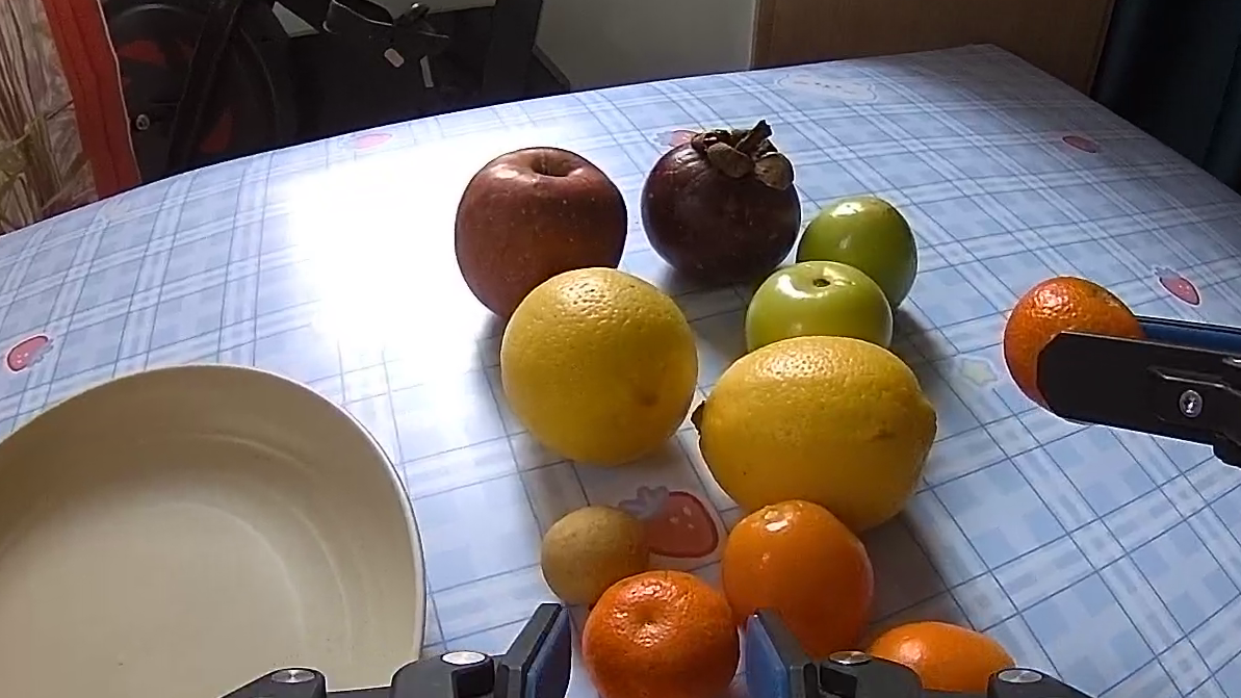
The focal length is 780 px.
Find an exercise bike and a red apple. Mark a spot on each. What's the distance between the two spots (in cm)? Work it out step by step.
Exercise bike: pixel (214, 79), depth ≈ 91.6 cm
Red apple: pixel (539, 215), depth ≈ 24.6 cm
Difference in the image plane ≈ 75.3 cm
Depth difference = 91.6 - 24.6 = 67.0 cm
Total distance = sqrt(difference in the image plane^2 + depth difference^2) = sqrt(75.3^2 + 67.0^2) = 100.8 cm
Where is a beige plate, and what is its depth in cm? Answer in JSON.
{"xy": [180, 535], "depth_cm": 21.0}
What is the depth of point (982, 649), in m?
0.165
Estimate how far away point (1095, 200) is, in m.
0.383
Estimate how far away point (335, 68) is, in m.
0.953
